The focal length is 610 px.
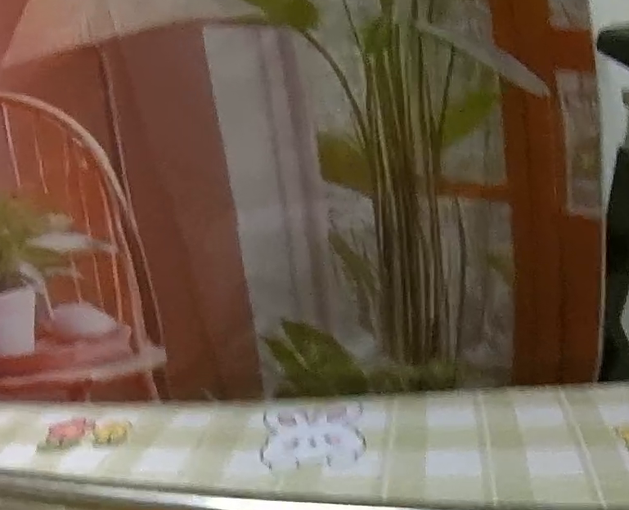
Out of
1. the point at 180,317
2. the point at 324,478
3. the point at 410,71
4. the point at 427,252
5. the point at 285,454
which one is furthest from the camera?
the point at 180,317

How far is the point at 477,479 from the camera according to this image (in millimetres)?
335

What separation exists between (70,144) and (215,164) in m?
0.16

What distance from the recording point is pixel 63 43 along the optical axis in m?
0.58

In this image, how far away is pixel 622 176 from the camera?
782 mm

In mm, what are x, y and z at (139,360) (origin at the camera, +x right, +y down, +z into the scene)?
(-201, 118, 677)

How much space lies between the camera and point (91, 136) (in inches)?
23.81

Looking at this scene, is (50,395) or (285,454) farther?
(50,395)

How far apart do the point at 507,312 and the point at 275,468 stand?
0.34 m

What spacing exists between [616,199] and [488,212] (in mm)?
329

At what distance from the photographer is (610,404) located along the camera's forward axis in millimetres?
400

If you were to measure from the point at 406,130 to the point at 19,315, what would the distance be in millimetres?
484

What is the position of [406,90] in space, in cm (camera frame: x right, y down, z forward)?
(8.9, -16.0, 57.0)

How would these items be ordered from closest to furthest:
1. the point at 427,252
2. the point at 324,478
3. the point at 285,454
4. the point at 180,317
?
the point at 324,478, the point at 285,454, the point at 427,252, the point at 180,317

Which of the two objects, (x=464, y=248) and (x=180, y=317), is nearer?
(x=464, y=248)

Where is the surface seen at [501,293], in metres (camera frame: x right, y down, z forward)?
(0.191, 0.032, 0.606)

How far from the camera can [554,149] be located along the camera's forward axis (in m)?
0.57

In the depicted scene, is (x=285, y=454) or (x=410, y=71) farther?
(x=410, y=71)

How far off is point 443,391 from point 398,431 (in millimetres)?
257

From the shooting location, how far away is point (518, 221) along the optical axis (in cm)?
59.0

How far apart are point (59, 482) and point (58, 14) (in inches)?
18.78

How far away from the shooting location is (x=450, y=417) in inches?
16.13

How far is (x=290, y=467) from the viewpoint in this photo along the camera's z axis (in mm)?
368
